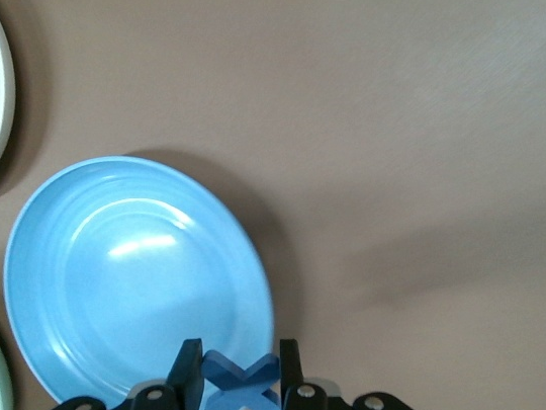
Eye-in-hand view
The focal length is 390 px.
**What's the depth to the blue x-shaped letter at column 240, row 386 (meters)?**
Looks like 0.140 meters.

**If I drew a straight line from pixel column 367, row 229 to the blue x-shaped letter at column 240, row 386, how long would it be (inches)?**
That's roughly 5.0 inches.

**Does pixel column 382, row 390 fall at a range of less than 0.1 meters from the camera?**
No

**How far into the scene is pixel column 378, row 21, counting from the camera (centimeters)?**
It's roughly 21.8 centimeters from the lens.

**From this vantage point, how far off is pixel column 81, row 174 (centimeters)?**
25.1 centimeters from the camera.

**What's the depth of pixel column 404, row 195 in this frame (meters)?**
I'd estimate 0.227 meters.

